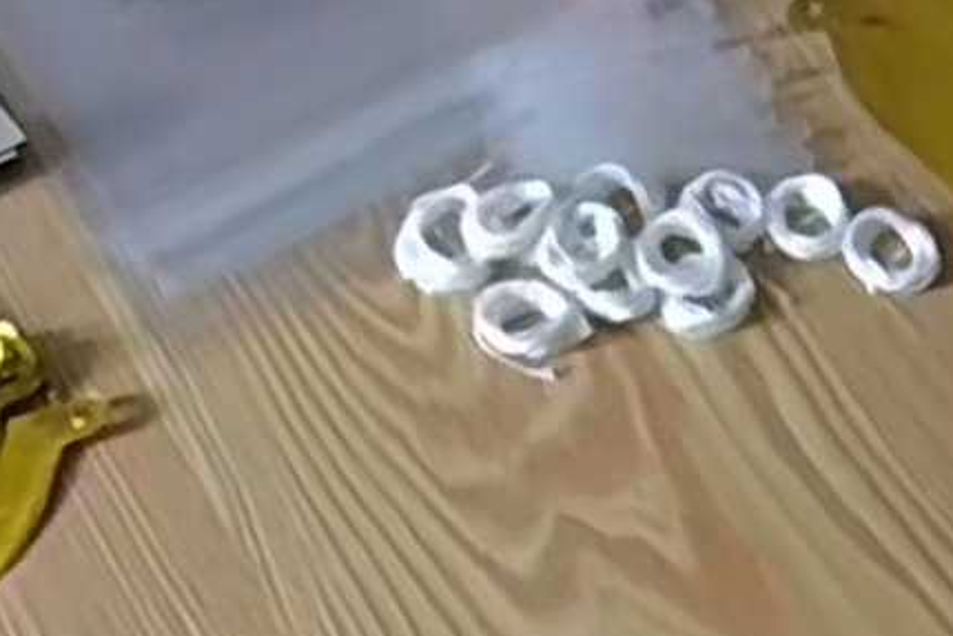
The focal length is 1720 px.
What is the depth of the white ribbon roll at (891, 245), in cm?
50.4
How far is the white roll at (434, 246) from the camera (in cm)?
51.5
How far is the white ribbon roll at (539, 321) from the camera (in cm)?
49.7
